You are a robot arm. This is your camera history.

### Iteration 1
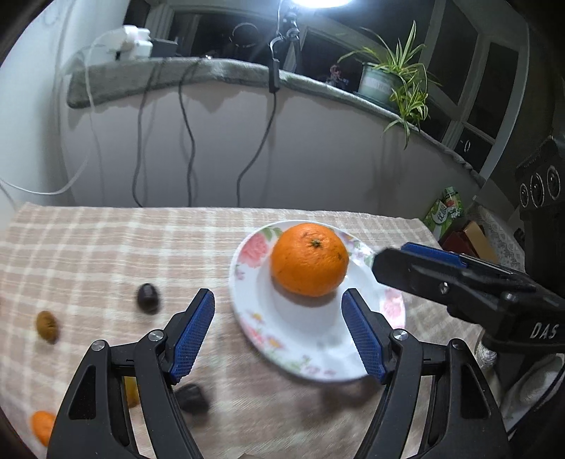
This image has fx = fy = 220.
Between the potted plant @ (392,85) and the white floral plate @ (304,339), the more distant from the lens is the potted plant.
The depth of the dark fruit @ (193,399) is 0.10 meters.
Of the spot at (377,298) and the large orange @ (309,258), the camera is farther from the spot at (377,298).

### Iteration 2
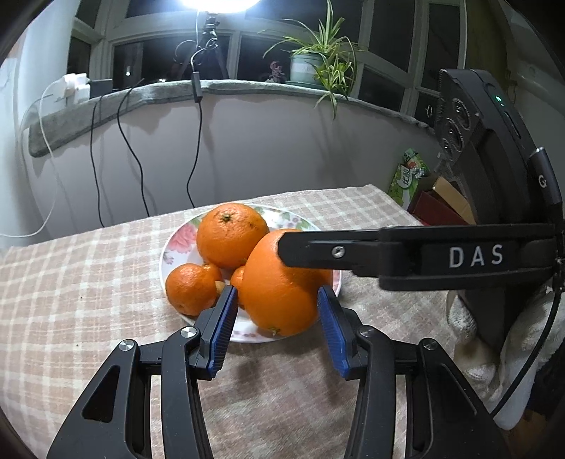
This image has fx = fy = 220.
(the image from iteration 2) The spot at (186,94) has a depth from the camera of 0.33 meters.
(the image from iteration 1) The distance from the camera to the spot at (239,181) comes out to 0.46 meters.
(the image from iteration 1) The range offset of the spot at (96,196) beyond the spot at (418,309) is 0.13 meters.
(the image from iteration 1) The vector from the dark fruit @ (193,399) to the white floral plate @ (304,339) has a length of 0.10 meters.
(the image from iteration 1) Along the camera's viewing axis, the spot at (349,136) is 0.44 meters out.
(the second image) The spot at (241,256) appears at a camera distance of 0.19 meters.
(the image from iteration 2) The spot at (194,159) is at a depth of 0.43 meters.
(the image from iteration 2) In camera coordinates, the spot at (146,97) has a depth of 0.29 meters.
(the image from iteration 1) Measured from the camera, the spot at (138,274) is 0.18 meters away.
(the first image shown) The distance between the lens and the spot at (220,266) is 0.22 meters.
